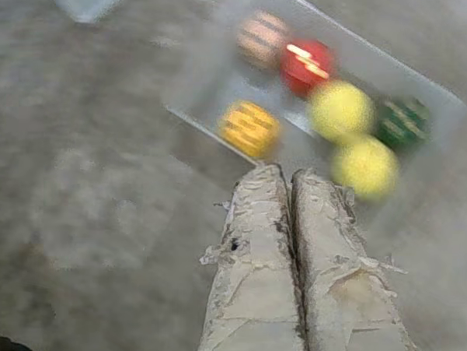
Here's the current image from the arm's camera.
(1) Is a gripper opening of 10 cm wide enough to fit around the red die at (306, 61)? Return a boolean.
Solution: True
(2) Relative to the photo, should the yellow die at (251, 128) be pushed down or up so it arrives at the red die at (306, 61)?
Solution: Up.
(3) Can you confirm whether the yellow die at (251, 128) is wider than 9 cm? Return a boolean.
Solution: False
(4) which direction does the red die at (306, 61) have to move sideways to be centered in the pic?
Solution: Left.
